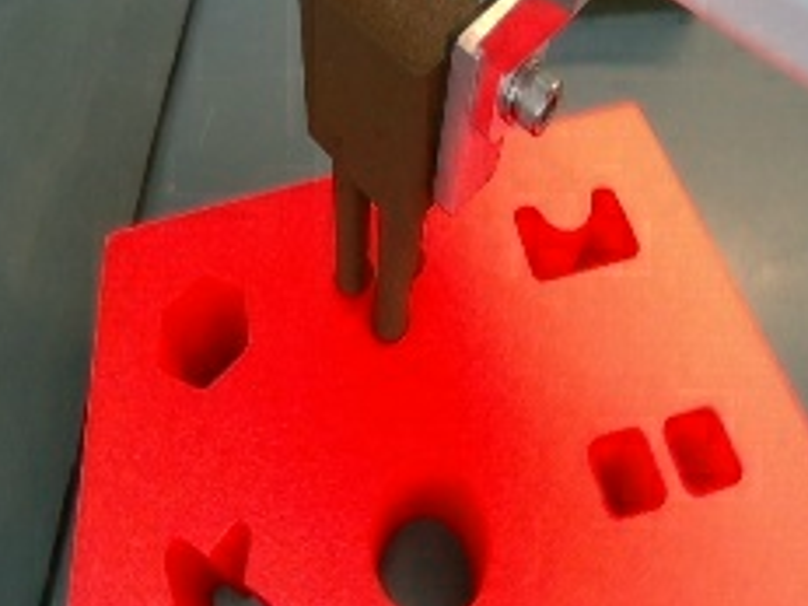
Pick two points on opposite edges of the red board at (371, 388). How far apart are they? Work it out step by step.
Actual size ≈ 23.4 cm
Endpoints: (92, 388), (788, 388)
Size in the image = 788 - 92 = 696 px
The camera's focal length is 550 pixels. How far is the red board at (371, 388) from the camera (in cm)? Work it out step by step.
Distance from the camera = focal length * actual size / size in the image = 550 * 23.4 / 696 = 18.5 cm
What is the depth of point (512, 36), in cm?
11.1
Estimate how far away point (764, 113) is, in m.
0.295
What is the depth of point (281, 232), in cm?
21.9
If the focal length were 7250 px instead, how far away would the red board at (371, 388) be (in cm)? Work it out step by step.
Distance from the camera = focal length * actual size / size in the image = 7250 * 23.4 / 696 = 243.8 cm
